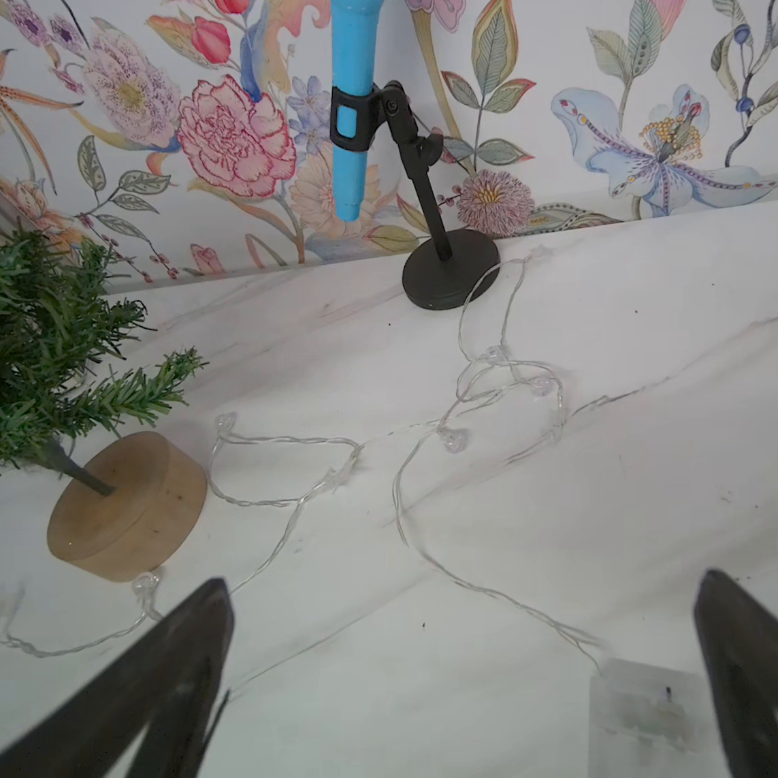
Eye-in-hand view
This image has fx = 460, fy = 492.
### Straight-line distance, gripper fingertips to the black stand @ (455, 257)? (in cm) Round it. Leave out the unit.
43

